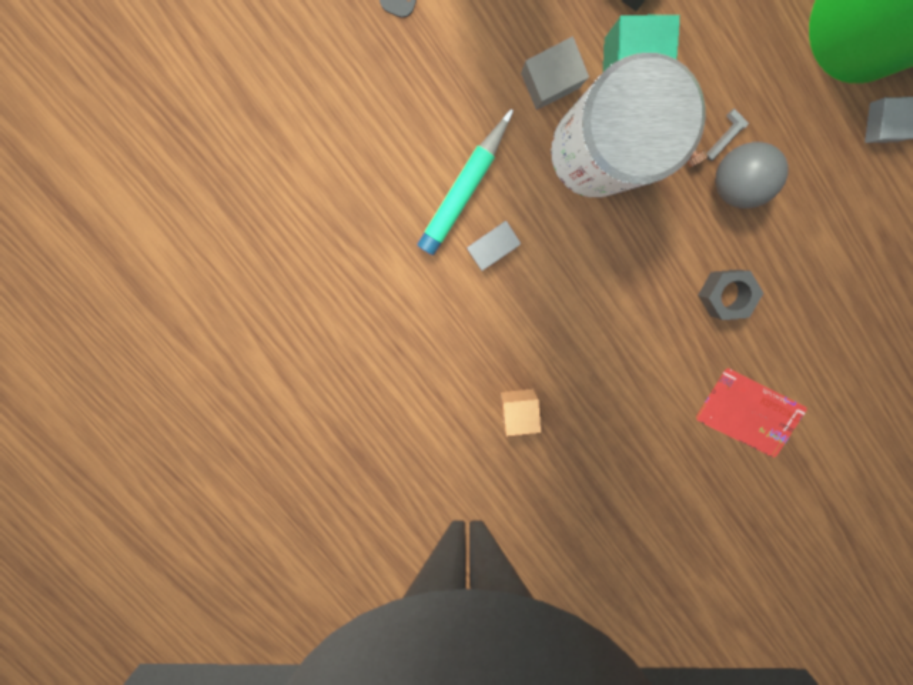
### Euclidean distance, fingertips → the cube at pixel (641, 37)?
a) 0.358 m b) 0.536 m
a

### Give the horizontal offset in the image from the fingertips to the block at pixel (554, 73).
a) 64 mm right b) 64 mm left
a

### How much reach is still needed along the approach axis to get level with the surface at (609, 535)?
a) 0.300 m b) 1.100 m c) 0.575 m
a

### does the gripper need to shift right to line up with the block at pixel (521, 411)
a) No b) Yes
b

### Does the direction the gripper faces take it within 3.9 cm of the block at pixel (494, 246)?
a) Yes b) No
b

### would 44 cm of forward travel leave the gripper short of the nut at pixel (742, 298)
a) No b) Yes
a

